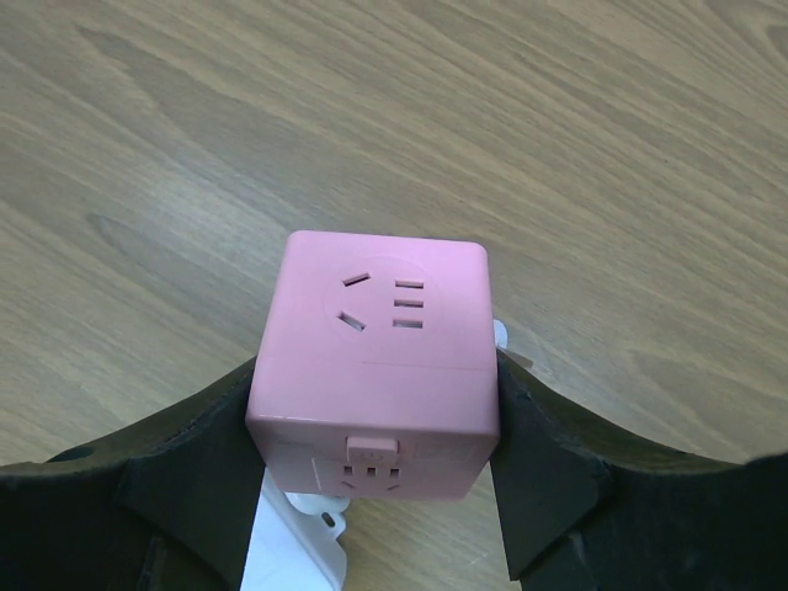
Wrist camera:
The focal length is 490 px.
> Any idea how wide the pink plug is? Report lengths in metres.
0.058 m
